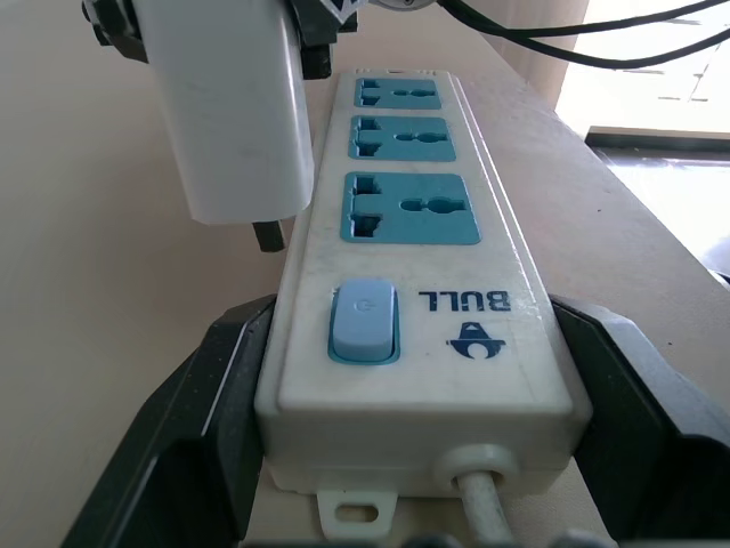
<question>which one closer to camera, the spot at pixel 495,58 or the charger at 241,107?</question>
<answer>The charger at 241,107</answer>
<question>20 cm — is the switch at 365,322 closer than that to the camera?</question>
<answer>Yes</answer>
<question>How far away from the viewer does the spot at pixel 245,43 sit?</question>
<answer>7.0 cm</answer>
<question>How far is the spot at pixel 524,317 from where the picture was taken?</question>
<answer>8.7 cm</answer>
<question>The charger at 241,107 and the spot at pixel 356,82: distance?</question>
<answer>13.2 cm</answer>
<question>Of the spot at pixel 274,128 and the spot at pixel 356,82, which lies nearer to the camera?</question>
<answer>The spot at pixel 274,128</answer>
<question>How far off is the spot at pixel 550,331 from whoever took this picture?</question>
<answer>8.4 cm</answer>
<question>Please compute the straight-line distance between the spot at pixel 274,128 and the switch at 365,322.</question>
<answer>3.9 cm</answer>
